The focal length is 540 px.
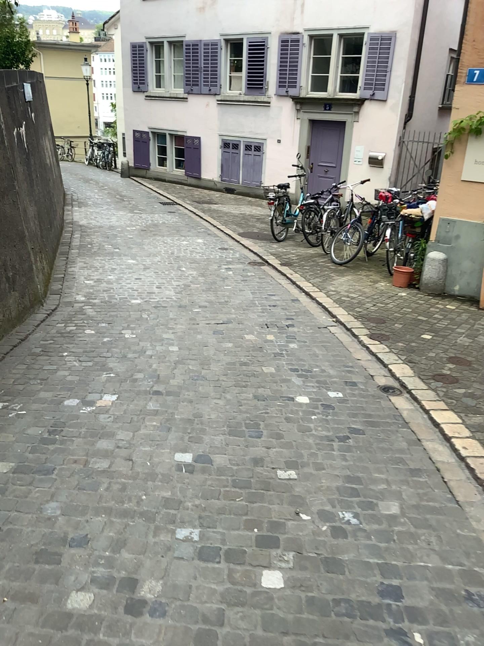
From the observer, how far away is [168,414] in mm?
3309

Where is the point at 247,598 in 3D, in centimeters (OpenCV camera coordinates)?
(2, 102, 194)

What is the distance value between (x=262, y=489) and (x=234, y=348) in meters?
1.98

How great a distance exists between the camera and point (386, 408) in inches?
143

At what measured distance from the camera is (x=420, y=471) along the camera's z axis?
2.89 meters

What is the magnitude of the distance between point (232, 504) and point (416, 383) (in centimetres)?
208

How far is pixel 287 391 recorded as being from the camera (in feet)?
12.4

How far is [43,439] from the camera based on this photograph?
291 centimetres

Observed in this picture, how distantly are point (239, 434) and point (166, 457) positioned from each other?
0.50 m

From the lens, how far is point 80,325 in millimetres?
4746

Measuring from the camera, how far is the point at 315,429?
328 centimetres

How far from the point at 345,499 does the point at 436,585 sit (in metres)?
0.59

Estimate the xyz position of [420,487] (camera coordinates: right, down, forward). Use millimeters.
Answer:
(923, 877, 2750)

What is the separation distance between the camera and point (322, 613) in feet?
6.25

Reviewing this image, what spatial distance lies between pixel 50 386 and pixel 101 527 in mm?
1562

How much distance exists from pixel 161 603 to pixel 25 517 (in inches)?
30.1

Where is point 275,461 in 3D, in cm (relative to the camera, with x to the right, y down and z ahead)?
(18, 78, 287)

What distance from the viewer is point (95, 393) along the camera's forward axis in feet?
11.5
